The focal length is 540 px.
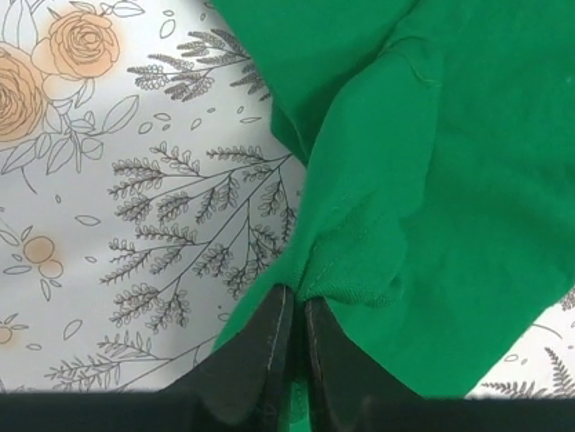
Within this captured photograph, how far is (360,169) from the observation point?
19.9 centimetres

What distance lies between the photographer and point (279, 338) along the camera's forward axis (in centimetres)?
10.6

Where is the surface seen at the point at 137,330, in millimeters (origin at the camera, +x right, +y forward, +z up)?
(-69, 250, -53)

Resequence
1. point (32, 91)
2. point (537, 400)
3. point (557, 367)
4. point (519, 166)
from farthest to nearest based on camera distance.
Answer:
point (557, 367) → point (519, 166) → point (32, 91) → point (537, 400)

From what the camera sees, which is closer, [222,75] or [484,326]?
[222,75]

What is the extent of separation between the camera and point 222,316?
0.846ft

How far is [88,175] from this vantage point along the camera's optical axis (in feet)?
0.76

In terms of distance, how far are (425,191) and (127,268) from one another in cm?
14.0

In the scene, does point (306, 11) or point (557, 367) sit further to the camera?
point (557, 367)

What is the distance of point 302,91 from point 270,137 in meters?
0.03

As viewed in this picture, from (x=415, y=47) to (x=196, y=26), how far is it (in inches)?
3.71

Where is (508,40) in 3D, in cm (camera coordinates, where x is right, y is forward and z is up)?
(10.1, 24.7, 8.0)

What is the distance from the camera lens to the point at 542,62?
251 millimetres

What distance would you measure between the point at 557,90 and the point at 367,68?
9.8 centimetres

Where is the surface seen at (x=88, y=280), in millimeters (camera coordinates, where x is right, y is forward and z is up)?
(-88, 241, -29)

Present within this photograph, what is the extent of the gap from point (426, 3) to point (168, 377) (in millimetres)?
208

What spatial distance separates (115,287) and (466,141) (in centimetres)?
17.4

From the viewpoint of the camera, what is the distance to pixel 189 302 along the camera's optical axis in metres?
0.25

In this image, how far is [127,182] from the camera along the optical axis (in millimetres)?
236

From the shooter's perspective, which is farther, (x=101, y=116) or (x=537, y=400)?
(x=101, y=116)

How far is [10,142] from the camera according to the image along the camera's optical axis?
0.22 m

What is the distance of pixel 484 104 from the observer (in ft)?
0.82

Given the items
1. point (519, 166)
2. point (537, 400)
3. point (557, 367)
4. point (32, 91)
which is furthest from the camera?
point (557, 367)
